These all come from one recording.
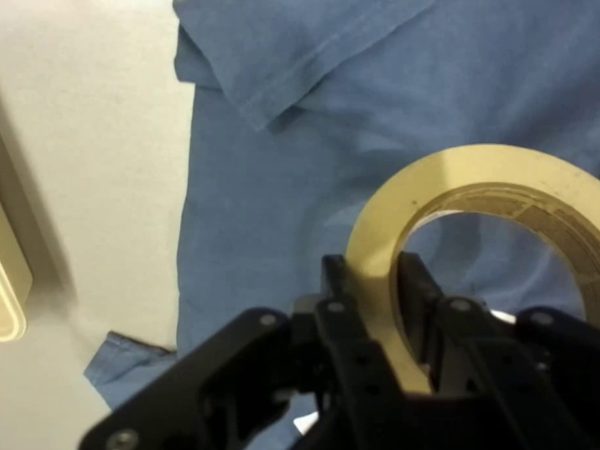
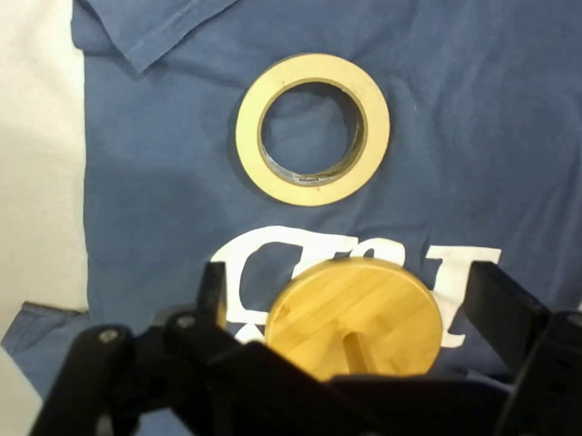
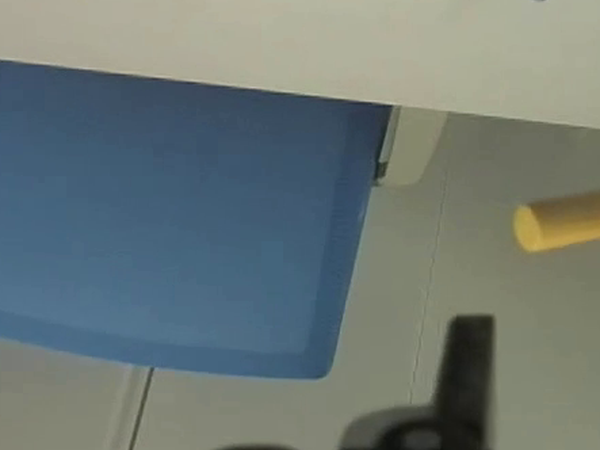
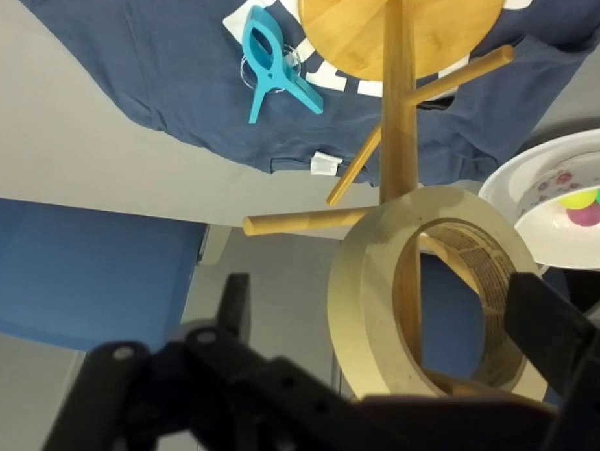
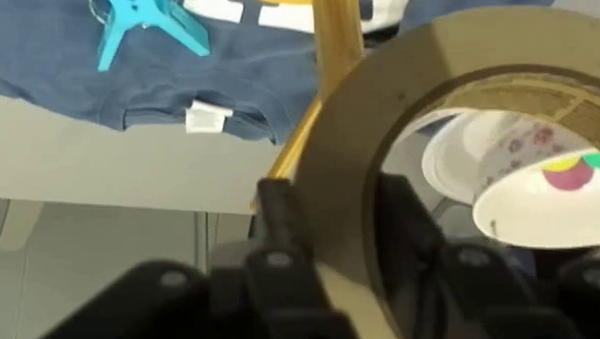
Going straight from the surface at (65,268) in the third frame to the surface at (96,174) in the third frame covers 9.9 centimeters.
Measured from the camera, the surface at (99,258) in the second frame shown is 40.1 centimeters away.
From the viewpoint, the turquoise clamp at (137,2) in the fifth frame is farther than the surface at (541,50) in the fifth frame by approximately 30.0 centimeters.
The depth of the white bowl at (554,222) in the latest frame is 72.0 centimeters.
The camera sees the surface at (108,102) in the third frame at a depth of 103.6 centimeters.
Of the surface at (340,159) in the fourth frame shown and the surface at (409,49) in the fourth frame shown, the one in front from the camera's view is the surface at (409,49) in the fourth frame shown.
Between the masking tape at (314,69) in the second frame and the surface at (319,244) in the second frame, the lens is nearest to the masking tape at (314,69) in the second frame.
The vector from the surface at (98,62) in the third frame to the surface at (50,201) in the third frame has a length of 28.2 centimeters.
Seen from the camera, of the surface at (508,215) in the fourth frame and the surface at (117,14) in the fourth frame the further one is the surface at (508,215) in the fourth frame.
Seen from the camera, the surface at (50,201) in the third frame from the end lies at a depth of 105.0 centimeters.
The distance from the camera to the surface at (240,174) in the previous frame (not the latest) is 66.7 centimeters.
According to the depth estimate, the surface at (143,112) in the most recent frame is 63.0 centimeters from the camera.
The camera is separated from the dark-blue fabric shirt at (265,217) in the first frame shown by 33.1 centimeters.
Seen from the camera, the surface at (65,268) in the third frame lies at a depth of 105.2 centimeters.
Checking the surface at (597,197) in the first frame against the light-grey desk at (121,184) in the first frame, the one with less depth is the surface at (597,197) in the first frame.
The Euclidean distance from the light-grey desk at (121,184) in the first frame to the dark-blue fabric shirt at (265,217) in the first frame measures 10.8 centimeters.
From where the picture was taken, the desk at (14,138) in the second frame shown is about 35.5 centimeters away.
